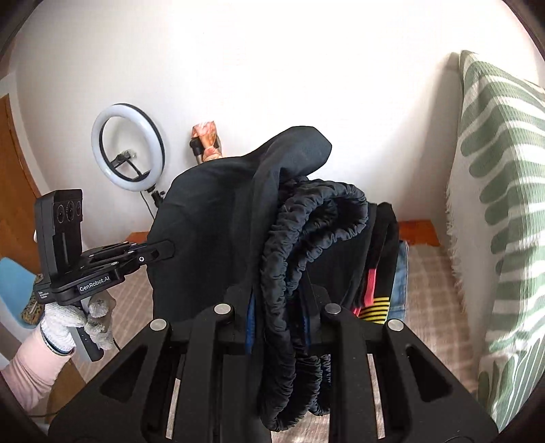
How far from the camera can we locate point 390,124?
1.067ft

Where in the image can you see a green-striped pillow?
(503,222)

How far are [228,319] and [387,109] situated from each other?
0.404 metres

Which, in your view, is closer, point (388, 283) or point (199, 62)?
point (388, 283)

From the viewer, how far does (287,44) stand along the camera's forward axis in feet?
0.923

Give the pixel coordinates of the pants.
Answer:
[211, 239]

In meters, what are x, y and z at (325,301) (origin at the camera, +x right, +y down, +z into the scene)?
(0.023, 0.037, 0.083)

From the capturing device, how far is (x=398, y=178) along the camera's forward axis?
1.268ft

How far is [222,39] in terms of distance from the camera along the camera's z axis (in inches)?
11.45

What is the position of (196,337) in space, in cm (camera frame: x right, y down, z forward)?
(-2.6, 4.2, 6.0)

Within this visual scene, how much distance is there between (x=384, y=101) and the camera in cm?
30.1

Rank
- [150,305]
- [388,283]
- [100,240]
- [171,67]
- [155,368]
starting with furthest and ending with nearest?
[100,240], [150,305], [171,67], [388,283], [155,368]

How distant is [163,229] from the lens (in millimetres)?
202

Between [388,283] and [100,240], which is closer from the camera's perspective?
[388,283]

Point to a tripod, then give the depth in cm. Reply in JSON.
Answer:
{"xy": [127, 153], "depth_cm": 48.5}

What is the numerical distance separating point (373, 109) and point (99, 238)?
64.72 inches

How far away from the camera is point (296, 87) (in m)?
0.333

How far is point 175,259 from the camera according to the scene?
19.0 centimetres

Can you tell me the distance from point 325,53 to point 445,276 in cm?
47.4

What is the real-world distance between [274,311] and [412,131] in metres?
0.409
